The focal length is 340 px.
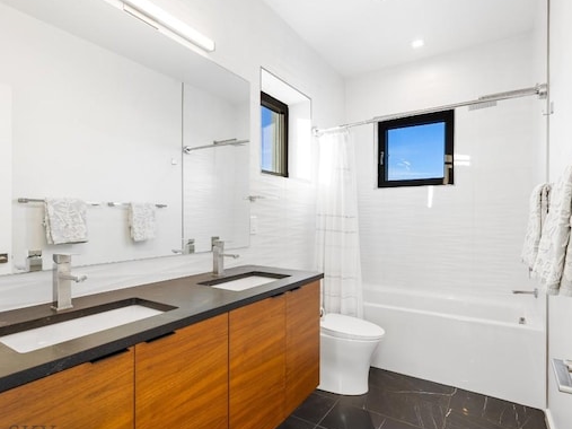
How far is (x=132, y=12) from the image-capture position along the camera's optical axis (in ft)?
4.80

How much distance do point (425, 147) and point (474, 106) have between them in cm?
78

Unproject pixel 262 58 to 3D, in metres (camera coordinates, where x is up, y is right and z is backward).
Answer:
(1.04, -0.16, -2.30)

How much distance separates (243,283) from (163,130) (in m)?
0.92

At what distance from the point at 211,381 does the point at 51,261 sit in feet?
2.39

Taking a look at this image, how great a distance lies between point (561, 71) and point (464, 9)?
36.9 inches

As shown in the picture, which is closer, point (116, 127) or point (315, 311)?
point (116, 127)

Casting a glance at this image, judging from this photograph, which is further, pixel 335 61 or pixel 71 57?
pixel 335 61

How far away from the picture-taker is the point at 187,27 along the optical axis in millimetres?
1679

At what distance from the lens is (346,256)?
2.78 metres

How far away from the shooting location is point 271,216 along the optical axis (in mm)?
2425

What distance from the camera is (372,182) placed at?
127 inches

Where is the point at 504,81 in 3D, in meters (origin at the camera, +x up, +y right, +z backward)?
(1.03, 1.71, -2.72)

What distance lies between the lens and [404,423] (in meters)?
1.98

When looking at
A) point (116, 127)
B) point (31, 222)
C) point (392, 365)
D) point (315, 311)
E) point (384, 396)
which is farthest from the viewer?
point (392, 365)

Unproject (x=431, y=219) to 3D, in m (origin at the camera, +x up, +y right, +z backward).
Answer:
(-0.05, 1.24, -2.93)

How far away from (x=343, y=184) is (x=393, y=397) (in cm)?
160

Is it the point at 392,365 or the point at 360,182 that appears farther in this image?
the point at 360,182

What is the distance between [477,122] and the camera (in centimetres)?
281

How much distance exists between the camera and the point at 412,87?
307 cm

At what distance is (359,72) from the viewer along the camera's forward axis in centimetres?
328

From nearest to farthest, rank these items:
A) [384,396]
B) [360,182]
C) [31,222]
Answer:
[31,222], [384,396], [360,182]

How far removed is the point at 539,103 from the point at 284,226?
196 cm
